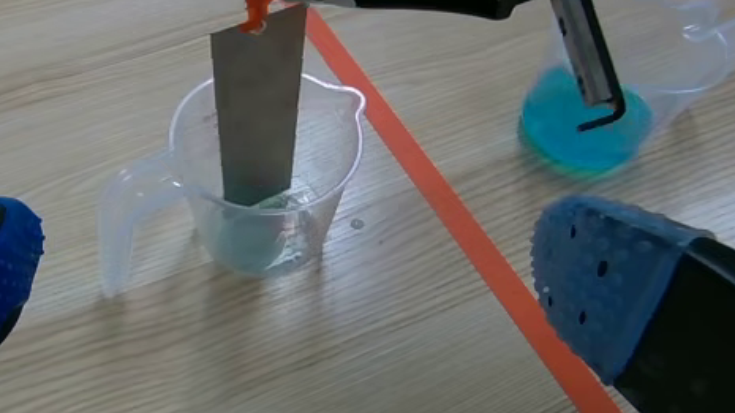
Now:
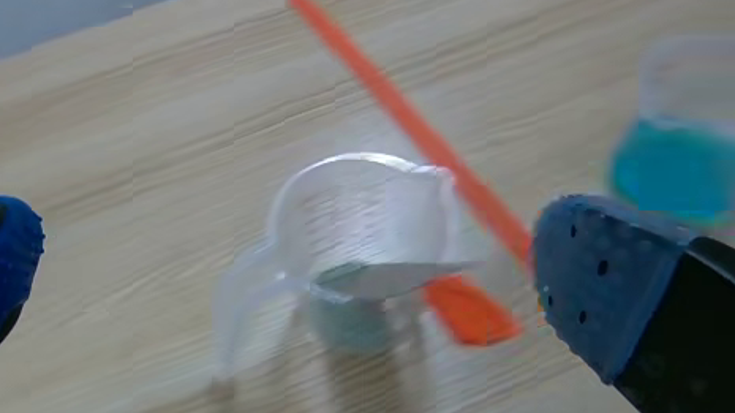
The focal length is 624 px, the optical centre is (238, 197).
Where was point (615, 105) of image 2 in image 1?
[530, 54]
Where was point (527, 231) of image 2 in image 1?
[437, 166]
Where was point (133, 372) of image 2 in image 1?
hidden
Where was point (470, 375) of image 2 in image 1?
[365, 305]
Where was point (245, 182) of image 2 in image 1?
[153, 98]
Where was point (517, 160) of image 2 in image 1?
[432, 99]
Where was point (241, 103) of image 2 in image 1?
[156, 16]
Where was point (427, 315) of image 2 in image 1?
[328, 244]
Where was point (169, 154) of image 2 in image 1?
[74, 61]
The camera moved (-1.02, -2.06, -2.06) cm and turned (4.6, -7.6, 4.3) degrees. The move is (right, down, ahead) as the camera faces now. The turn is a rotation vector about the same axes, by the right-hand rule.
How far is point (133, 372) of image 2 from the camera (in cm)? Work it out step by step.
Match in image 1: hidden, so can't triangulate
Estimated depth ≈ 37.4 cm
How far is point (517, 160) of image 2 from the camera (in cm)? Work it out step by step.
Match in image 1: (432, 99)
Lens distortion: small
Without the rotation = (432, 99) rotated by (-4.6, 7.6, -4.3) degrees = (518, 128)
Disparity in y = 128 - 160 = -32 px
Pixels from centre = 128 - 197 = -69 px
Depth = (focal length · move down - pixels from centre · move ahead) / disparity = (624 · (-2.06) - (-69) · (-2.06)) / (-32) = (-1285.44 - 142.14) / (-32) = -1427.58 / (-32) = 44.6 cm
